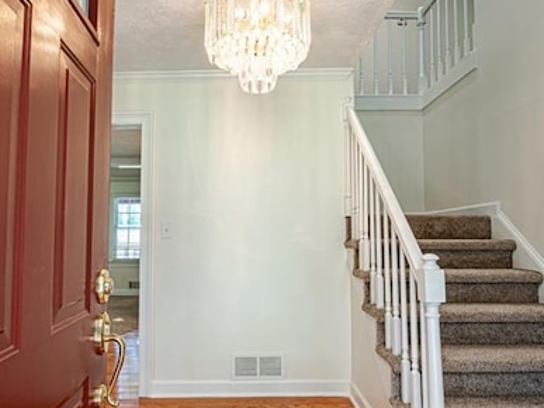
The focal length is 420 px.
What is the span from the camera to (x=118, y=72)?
307 centimetres

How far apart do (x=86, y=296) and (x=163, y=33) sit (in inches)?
79.5

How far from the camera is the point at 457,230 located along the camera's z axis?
3.13 meters

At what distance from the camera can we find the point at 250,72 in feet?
6.40

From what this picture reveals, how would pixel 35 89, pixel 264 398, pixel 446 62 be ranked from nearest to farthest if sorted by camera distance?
1. pixel 35 89
2. pixel 264 398
3. pixel 446 62

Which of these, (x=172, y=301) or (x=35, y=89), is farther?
(x=172, y=301)

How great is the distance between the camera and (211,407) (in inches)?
107

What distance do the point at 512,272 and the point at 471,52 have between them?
72.5 inches

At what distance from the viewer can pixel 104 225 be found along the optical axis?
1076mm

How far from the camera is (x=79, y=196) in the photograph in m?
0.91

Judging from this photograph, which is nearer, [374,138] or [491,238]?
[491,238]

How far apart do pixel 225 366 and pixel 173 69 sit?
215 centimetres

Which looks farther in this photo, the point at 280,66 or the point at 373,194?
the point at 373,194

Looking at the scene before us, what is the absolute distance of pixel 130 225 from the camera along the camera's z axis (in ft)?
28.1

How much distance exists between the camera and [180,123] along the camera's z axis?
3.11 meters

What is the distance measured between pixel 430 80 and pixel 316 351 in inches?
112

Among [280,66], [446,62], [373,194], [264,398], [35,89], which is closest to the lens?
[35,89]

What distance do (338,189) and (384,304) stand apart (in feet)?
3.60

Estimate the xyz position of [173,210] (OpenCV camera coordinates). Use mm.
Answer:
(-720, 51, 3044)

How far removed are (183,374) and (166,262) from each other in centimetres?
81

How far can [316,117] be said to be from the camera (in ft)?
10.3

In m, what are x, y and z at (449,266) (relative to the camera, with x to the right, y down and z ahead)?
(1.17, 0.42, 2.83)

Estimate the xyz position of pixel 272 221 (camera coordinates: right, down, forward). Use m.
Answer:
(-0.01, 0.13, 3.06)
